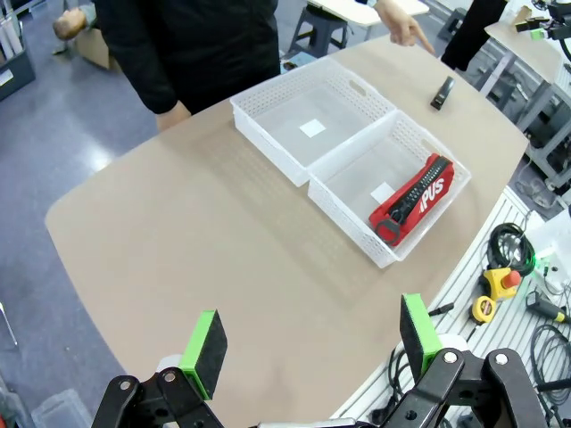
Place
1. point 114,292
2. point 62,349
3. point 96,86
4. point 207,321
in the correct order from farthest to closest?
point 96,86 > point 62,349 > point 114,292 > point 207,321

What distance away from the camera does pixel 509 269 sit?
0.685m

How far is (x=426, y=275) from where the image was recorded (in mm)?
560

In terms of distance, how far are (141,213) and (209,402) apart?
1.102ft

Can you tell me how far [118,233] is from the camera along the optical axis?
20.10 inches

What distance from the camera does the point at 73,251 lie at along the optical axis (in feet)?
1.578

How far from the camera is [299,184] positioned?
59.7 centimetres

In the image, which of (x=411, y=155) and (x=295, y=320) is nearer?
(x=295, y=320)

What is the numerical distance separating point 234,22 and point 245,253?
1.645ft

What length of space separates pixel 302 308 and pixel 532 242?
0.744 metres

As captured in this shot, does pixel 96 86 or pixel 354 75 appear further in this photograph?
pixel 96 86

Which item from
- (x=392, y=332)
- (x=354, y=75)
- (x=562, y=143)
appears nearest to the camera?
(x=392, y=332)

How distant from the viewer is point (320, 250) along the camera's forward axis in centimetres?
55.3

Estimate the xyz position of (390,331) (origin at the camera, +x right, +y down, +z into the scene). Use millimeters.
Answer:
(171, 187, 502)

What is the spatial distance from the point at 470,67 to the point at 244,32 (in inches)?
115.13

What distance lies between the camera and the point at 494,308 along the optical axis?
649mm

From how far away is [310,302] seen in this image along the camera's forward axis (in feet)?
1.667

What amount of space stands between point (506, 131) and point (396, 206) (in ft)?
2.106

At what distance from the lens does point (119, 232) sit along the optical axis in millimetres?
511

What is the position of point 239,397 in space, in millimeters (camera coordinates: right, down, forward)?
(-71, 261, 423)

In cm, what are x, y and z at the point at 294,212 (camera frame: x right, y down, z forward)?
(1.3, -1.2, 58.0)

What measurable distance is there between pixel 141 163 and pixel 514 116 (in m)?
2.983
